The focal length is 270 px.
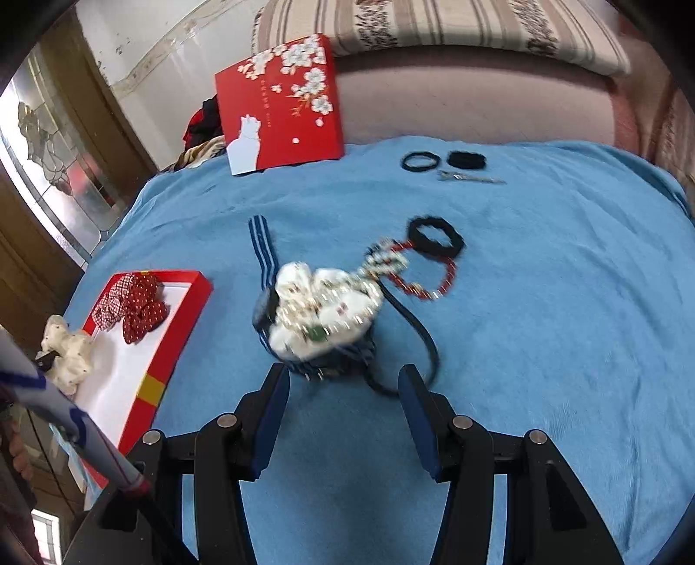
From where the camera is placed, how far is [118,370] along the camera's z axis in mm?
232

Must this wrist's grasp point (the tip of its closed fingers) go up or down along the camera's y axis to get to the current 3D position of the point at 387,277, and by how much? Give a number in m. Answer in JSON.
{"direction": "up", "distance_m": 0.054}

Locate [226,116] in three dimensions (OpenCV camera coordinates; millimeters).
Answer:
(-219, -348, 382)

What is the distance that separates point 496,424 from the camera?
13.2 centimetres

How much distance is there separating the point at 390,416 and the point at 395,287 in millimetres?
99

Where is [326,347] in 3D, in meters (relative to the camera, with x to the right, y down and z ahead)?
(-0.010, 0.030, 0.170)

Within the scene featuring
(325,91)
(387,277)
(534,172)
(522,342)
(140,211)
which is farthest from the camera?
(140,211)

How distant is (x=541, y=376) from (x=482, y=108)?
429 mm

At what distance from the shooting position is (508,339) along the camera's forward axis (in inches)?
6.33

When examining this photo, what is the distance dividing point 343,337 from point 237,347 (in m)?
0.11

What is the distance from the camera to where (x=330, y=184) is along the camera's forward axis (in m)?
0.33

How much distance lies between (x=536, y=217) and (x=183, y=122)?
120.2 cm

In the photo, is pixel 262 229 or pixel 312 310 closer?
pixel 312 310

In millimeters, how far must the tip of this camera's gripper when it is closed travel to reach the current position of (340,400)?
52

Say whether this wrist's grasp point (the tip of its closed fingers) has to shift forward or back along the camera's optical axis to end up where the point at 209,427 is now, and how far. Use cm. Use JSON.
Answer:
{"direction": "back", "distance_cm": 6.0}

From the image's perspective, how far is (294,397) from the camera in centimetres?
18.0

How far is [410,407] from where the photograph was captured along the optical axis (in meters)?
0.10

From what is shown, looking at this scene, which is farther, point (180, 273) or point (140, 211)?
point (140, 211)

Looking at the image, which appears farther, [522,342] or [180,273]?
[180,273]

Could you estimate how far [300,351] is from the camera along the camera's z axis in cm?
17.2

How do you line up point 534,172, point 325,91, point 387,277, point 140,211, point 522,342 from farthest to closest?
point 140,211 → point 325,91 → point 534,172 → point 387,277 → point 522,342

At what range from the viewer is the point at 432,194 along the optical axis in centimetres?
26.6

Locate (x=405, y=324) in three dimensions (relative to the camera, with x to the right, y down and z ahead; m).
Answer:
(0.045, 0.018, 0.190)

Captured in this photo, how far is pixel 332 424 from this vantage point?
0.532 ft

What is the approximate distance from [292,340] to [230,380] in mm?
75

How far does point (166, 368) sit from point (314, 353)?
16.2 cm

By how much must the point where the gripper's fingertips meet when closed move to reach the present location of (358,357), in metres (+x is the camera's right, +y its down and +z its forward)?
(0.009, 0.001, 0.044)
